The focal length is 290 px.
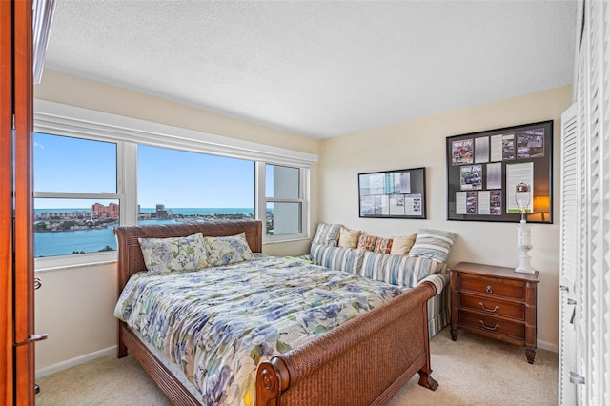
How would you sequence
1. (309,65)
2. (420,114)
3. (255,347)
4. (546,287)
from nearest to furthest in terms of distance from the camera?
(255,347), (309,65), (546,287), (420,114)

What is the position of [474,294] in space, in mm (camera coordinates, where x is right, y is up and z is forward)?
(1641, -883, 2779)

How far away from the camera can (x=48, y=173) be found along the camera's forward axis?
8.06ft

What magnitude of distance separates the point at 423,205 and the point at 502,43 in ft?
6.35

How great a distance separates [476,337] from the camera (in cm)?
292

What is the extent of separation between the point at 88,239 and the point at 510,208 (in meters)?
4.12

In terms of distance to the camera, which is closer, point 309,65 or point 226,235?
point 309,65

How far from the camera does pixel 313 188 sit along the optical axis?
4703mm

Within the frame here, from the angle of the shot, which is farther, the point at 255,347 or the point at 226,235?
the point at 226,235

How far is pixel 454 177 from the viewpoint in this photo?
329 centimetres

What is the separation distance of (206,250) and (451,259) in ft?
9.04

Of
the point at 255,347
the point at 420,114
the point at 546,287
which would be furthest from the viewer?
the point at 420,114

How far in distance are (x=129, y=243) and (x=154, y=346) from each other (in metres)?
1.11

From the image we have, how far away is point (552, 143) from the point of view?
8.85 ft

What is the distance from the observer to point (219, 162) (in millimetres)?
3699

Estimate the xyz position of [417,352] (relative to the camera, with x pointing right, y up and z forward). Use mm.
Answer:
(823, -1087, 2088)

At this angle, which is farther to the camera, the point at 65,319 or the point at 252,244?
the point at 252,244

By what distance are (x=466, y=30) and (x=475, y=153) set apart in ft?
5.44

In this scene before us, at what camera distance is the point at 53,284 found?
239 centimetres

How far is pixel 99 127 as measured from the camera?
2604 mm

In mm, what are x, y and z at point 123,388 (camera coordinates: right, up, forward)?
(-1367, -1396, 2158)

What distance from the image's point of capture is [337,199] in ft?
14.9

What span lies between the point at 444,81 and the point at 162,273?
122 inches
